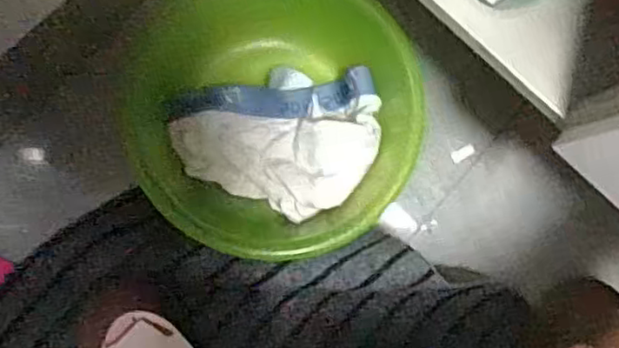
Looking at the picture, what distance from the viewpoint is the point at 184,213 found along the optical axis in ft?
1.997

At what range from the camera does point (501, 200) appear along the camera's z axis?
2.456 ft

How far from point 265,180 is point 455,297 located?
0.249 meters

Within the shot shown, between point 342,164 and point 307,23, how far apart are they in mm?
203

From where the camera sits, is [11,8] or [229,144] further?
[229,144]

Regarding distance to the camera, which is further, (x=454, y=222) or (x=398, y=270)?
(x=454, y=222)

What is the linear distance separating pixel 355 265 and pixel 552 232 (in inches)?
10.27

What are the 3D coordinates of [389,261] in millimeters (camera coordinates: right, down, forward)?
(77, 84, 629)

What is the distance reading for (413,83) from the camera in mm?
636

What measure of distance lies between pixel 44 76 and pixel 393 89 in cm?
33.4

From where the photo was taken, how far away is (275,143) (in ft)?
2.167

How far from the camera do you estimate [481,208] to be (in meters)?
0.744

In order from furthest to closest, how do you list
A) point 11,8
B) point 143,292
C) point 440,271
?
point 440,271
point 143,292
point 11,8

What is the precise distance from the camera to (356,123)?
652 mm

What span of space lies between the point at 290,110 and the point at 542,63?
0.902ft

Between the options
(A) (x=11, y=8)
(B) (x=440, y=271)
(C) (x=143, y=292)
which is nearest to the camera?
(A) (x=11, y=8)

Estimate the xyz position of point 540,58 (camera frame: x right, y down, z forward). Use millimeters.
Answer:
(159, -79, 450)

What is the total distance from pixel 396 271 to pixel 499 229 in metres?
0.181

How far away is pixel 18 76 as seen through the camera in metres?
0.575

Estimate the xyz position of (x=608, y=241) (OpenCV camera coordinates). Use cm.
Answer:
(34.2, 7.7, 74.9)

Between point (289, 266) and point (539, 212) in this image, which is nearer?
point (289, 266)

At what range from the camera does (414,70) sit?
2.087 feet

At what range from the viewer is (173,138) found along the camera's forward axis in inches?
26.73
